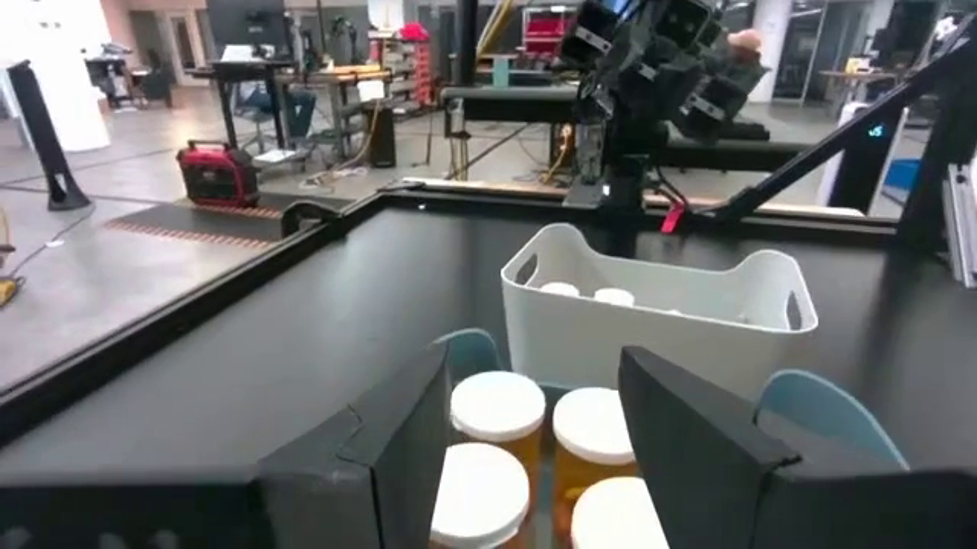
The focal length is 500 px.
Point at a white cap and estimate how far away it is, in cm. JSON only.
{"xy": [496, 398], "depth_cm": 23.9}
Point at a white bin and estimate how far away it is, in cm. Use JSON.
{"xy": [704, 302], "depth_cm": 41.3}
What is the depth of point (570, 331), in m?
0.321
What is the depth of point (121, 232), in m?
3.062
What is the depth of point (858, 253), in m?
0.579
